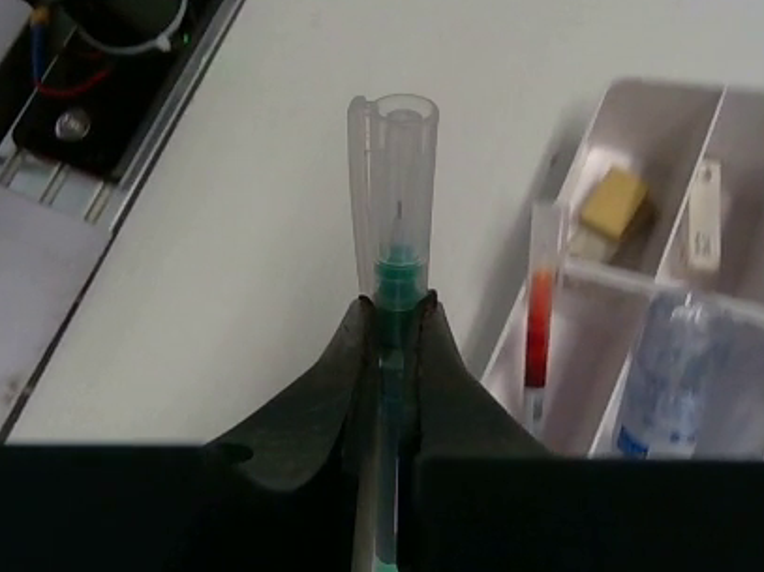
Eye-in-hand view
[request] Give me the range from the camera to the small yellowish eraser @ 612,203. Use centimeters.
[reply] Estimated at 36.3 cm.
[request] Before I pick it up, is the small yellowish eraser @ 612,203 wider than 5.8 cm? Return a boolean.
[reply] false
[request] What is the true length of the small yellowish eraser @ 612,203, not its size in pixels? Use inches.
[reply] That's around 1.4 in.
